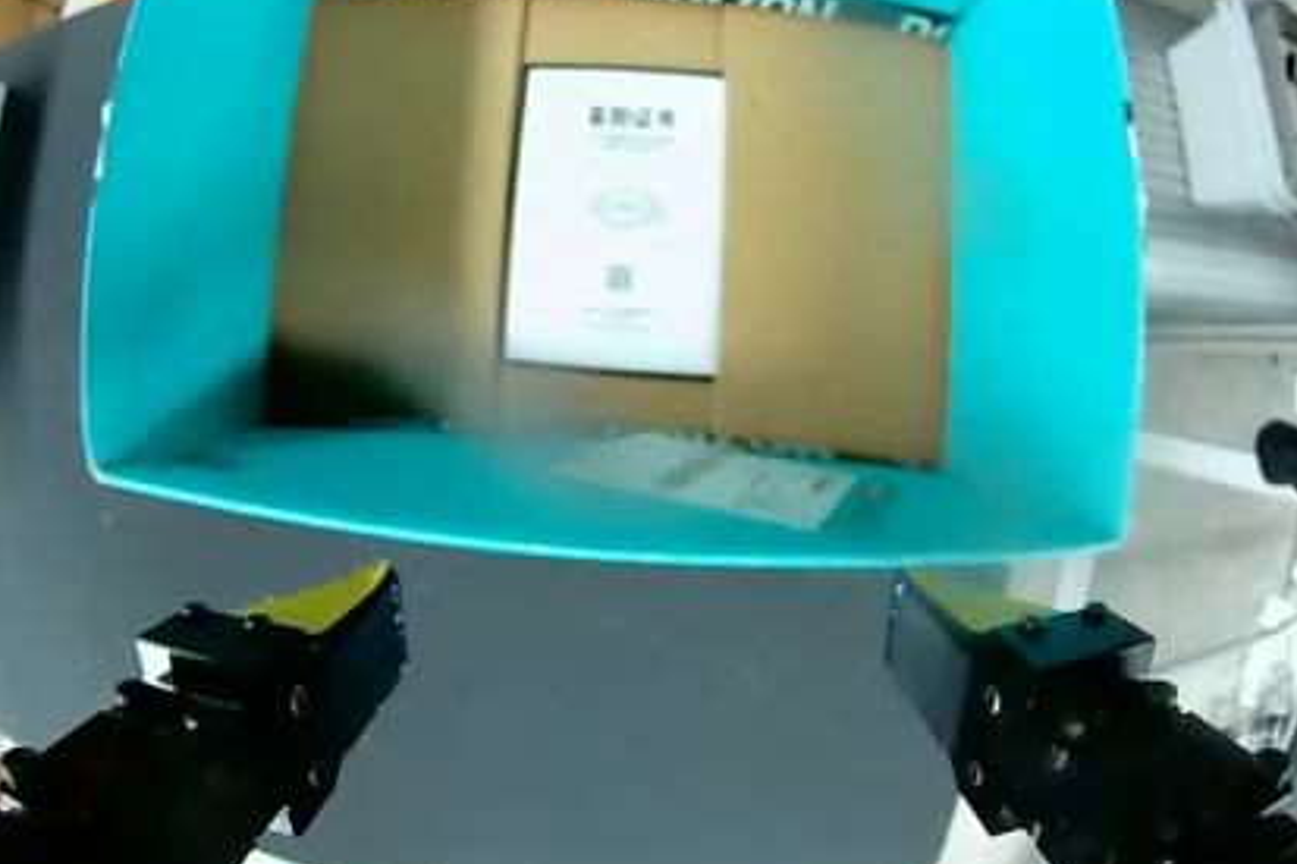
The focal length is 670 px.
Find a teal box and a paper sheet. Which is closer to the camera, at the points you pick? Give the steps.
Teal box: at (164, 234), depth ≈ 23.4 cm
Paper sheet: at (623, 218), depth ≈ 34.5 cm
Compare the depths: 23.4 < 34.5
Closer: teal box
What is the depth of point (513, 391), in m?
0.35
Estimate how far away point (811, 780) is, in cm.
35.4
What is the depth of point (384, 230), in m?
0.34
